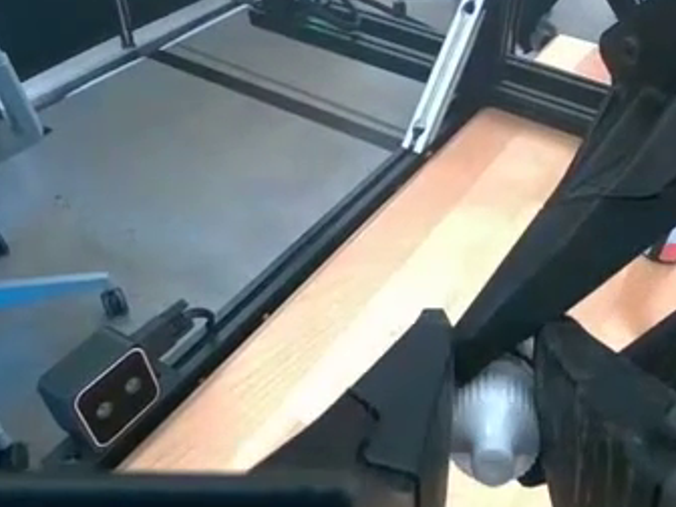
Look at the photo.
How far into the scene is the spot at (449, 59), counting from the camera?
The depth is 556mm.
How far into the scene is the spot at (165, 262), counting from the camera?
The depth is 1779mm.
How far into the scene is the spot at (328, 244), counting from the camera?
The depth is 483mm.
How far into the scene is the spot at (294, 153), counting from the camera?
The depth is 2115mm.
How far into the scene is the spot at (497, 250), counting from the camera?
The depth is 471mm.
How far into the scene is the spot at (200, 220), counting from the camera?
The depth is 1896mm.
